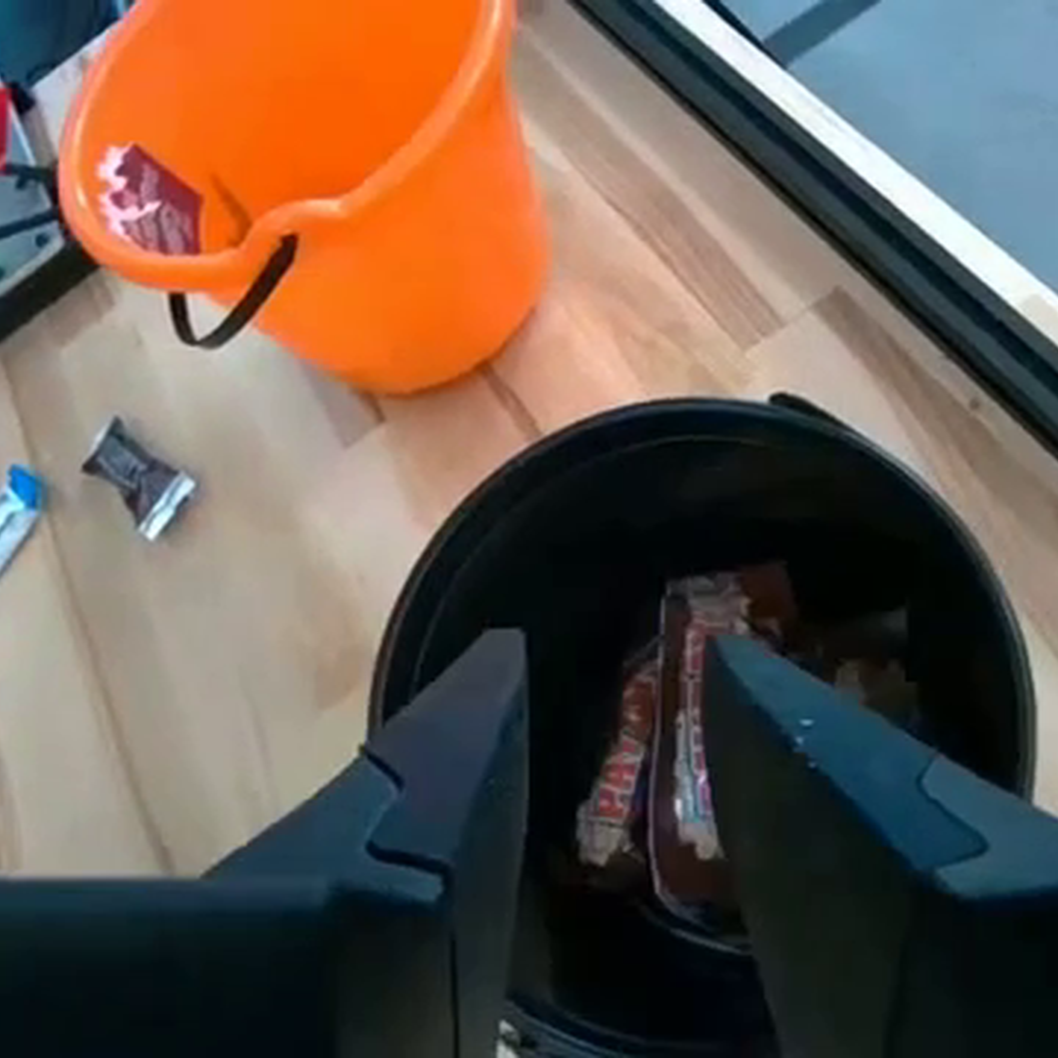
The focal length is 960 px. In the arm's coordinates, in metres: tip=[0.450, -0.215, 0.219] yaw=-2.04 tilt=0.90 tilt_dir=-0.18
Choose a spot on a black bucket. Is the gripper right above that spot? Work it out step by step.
Black bucket: at (686, 486)
Where the gripper would land: (830, 898)
Offset right in the picture ≈ -0.017 m
Offset up in the picture ≈ 0.095 m
Picture right, in the arm's axes = (cos(yaw), sin(yaw)) = (cos(-2.04), sin(-2.04)) = (-0.452, -0.892)
Picture up, in the arm's axes = (-sin(yaw), cos(yaw)) = (0.892, -0.452)
Move = offset right · picture right + offset up · picture up = -0.017 · (-0.452, -0.892) + 0.095 · (0.892, -0.452) = (0.092, -0.028) m
Target = tip + move = (0.450, -0.215) + (0.092, -0.028) = (0.542, -0.243) m
Length of the move = √(0.092² + (-0.028)²) = 0.096 m
Lined up (within 0.02 m)? 0.096 ≥ 0.02, so no
